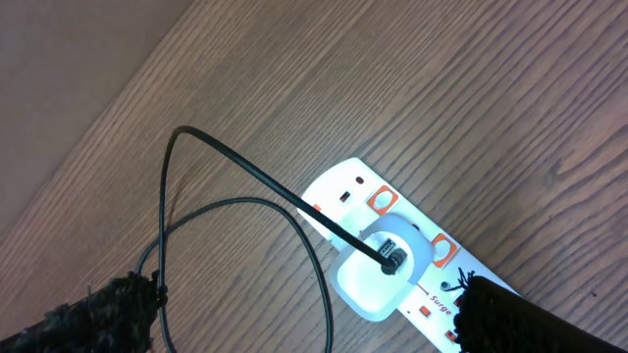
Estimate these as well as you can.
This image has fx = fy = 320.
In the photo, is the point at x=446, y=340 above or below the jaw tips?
Below.
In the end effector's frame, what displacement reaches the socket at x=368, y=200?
Right by 4.3 cm, then down by 4.8 cm, then forward by 14.4 cm.
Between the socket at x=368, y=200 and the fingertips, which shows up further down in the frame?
The fingertips.
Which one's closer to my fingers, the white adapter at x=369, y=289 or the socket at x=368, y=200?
The white adapter.
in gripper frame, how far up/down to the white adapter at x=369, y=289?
Down by 8.2 cm.
